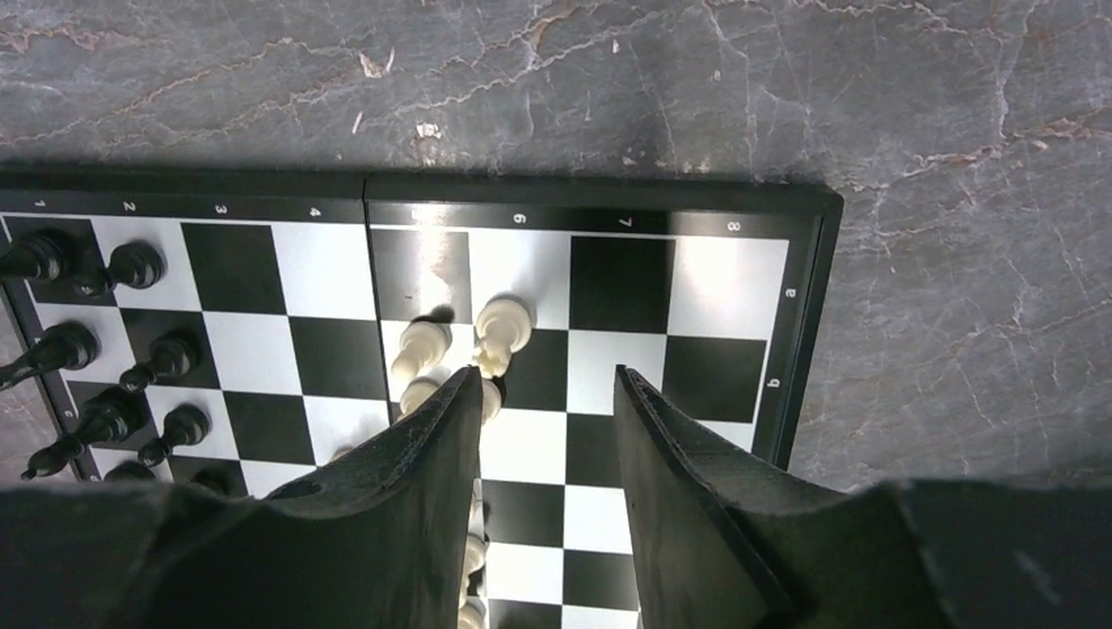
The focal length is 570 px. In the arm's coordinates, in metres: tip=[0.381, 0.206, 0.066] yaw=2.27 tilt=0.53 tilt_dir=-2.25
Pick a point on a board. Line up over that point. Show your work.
Board: pixel (665, 271)
Where the gripper would land: (559, 329)
Error right in the image ≈ 0.032 m
Error up in the image ≈ 0.020 m
Image right, in the arm's axes = (cos(yaw), sin(yaw)) = (cos(2.27), sin(2.27)) = (-0.644, 0.765)
Image up, in the arm's axes = (-sin(yaw), cos(yaw)) = (-0.765, -0.644)
Move = error right × image right + error up × image up = 0.032 × (-0.644, 0.765) + 0.020 × (-0.765, -0.644) = (-0.036, 0.012) m
New position = tip + move = (0.381, 0.206) + (-0.036, 0.012) = (0.345, 0.218) m
Length of the move = √((-0.036)² + 0.012²) = 0.038 m
Lined up before the move (within 0.02 m)? 0.038 ≥ 0.02, so no
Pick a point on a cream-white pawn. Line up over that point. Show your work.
Cream-white pawn: pixel (504, 324)
Where the gripper would land: (559, 329)
Error right in the image ≈ -0.017 m
Error up in the image ≈ 0.005 m
Image right, in the arm's axes = (cos(yaw), sin(yaw)) = (cos(2.27), sin(2.27)) = (-0.644, 0.765)
Image up, in the arm's axes = (-sin(yaw), cos(yaw)) = (-0.765, -0.644)
Move = error right × image right + error up × image up = -0.017 × (-0.644, 0.765) + 0.005 × (-0.765, -0.644) = (0.007, -0.016) m
New position = tip + move = (0.381, 0.206) + (0.007, -0.016) = (0.388, 0.190) m
Length of the move = √(0.007² + (-0.016)²) = 0.017 m
Lined up before the move (within 0.02 m)? 0.017 < 0.02, so yes
